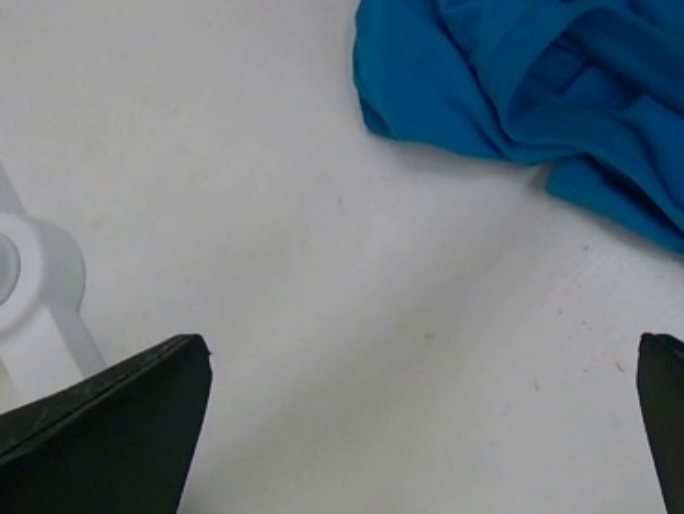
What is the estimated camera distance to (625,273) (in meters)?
0.262

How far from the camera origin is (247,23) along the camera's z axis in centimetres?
34.3

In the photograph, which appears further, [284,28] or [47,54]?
[47,54]

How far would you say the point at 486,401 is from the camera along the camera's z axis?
271 millimetres

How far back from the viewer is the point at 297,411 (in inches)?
11.66

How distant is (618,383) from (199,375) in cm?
16.6

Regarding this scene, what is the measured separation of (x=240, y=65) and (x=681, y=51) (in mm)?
192

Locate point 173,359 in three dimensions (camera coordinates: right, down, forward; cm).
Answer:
(-3.1, 1.9, 14.0)

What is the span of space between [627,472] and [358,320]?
118 mm

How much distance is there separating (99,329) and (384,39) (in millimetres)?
177

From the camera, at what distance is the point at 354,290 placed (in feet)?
0.979

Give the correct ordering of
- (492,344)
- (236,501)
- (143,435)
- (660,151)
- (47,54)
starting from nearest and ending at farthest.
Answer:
(143,435)
(660,151)
(492,344)
(236,501)
(47,54)

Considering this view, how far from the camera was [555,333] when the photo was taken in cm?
26.7

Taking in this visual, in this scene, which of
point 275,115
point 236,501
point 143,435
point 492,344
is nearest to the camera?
point 143,435

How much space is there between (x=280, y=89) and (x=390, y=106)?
0.068 meters

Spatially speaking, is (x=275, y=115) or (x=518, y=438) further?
(x=275, y=115)

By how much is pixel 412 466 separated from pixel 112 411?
180 mm

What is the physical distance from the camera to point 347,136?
314 millimetres

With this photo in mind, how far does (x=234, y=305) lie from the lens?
0.316m

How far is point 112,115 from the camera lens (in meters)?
0.358

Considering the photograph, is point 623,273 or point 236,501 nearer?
point 623,273

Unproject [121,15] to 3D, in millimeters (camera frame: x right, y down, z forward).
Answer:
(-105, -116, 369)

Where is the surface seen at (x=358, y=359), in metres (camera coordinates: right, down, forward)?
(0.007, 0.041, 0.292)
